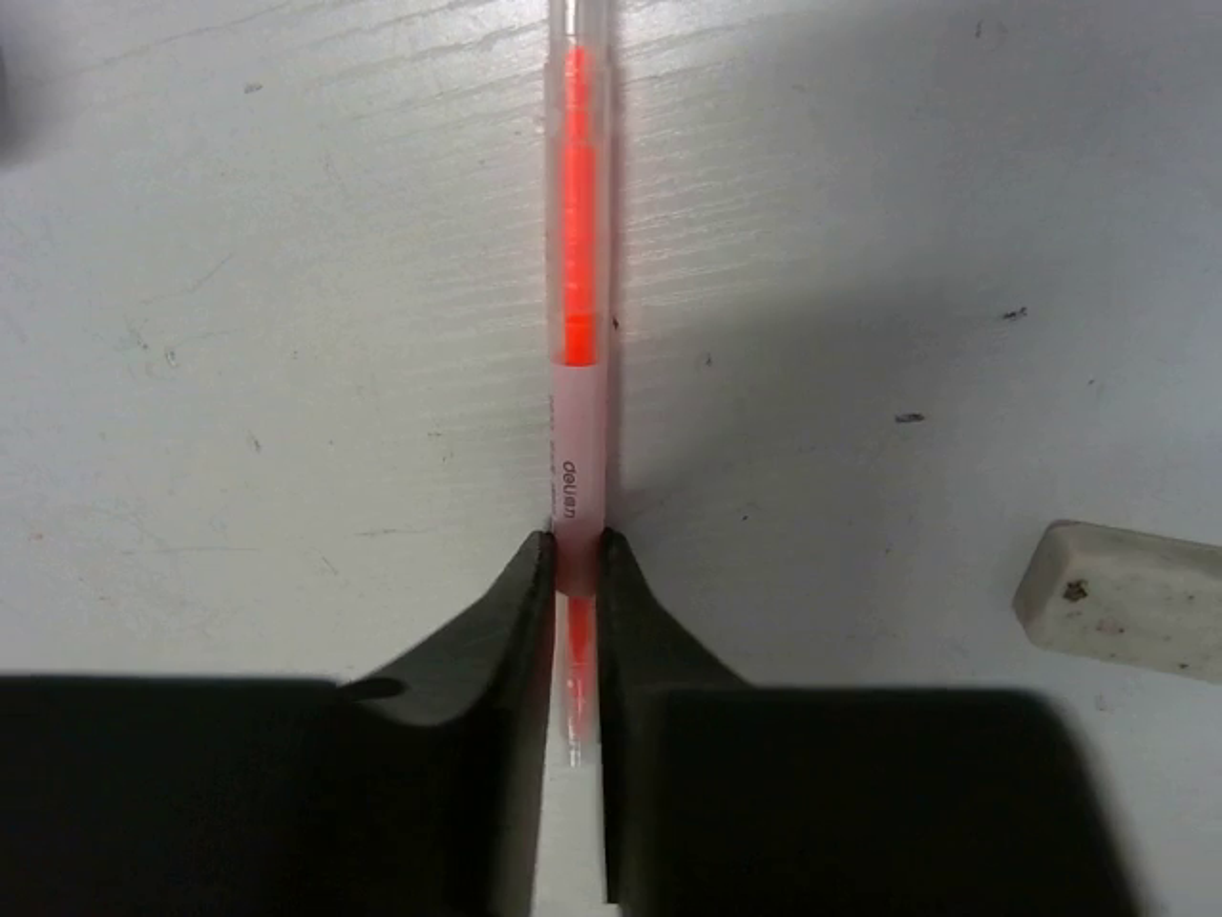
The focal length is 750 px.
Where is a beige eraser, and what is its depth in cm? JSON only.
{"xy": [1104, 593], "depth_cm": 12.0}
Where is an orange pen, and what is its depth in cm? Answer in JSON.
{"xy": [579, 247], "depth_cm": 11.6}
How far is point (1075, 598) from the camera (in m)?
0.122
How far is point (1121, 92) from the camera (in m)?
0.096
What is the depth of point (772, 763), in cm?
3.2
